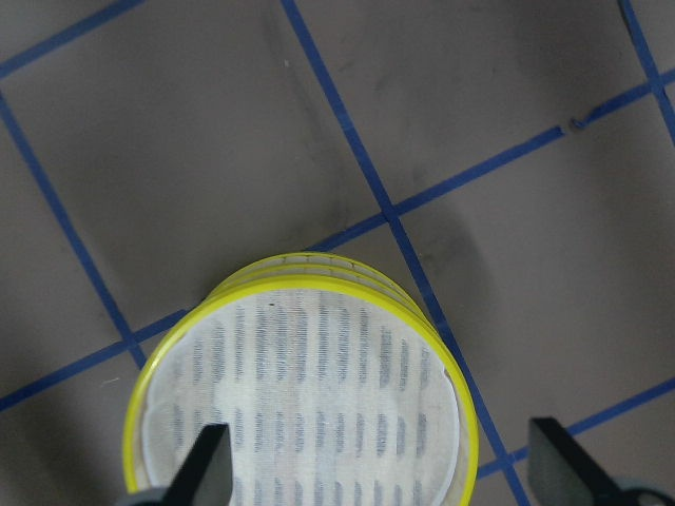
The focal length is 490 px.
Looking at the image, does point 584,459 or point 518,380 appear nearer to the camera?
point 584,459

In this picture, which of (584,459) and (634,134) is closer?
(584,459)

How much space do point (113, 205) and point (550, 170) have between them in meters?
0.358

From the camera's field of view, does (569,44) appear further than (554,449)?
Yes

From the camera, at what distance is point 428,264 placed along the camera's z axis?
407 millimetres

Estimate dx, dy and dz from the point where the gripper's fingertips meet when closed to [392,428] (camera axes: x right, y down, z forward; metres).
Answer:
(0.022, 0.062, 0.172)

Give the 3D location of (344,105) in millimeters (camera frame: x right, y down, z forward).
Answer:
(0, -116, 391)

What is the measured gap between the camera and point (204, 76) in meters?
0.387

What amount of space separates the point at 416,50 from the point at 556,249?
0.200 m

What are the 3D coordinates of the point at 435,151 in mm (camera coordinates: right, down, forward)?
(74, -80, 397)

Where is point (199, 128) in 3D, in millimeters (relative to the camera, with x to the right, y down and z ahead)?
(-116, -98, 392)

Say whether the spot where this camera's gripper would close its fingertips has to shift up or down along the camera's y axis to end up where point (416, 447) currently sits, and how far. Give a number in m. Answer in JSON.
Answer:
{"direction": "down", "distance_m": 0.075}

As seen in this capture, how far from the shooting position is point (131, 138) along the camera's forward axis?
15.42 inches

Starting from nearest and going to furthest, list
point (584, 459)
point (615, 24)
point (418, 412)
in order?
point (584, 459) → point (418, 412) → point (615, 24)

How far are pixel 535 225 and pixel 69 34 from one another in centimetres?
40.4

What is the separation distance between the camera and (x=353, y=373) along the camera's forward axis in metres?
0.327

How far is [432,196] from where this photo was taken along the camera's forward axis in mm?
401

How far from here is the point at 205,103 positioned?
389 mm

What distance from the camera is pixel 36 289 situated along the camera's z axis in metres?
0.405

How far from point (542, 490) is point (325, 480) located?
231 millimetres

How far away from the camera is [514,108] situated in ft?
1.290

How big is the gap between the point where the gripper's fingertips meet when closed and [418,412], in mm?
181

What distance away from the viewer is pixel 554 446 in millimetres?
128

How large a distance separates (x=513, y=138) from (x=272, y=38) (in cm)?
20.9

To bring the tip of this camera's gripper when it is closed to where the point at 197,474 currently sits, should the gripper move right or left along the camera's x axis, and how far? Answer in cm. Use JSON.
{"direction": "left", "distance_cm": 4.5}

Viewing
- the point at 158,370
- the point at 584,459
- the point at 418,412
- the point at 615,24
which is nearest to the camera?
the point at 584,459

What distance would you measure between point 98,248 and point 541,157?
0.371 meters
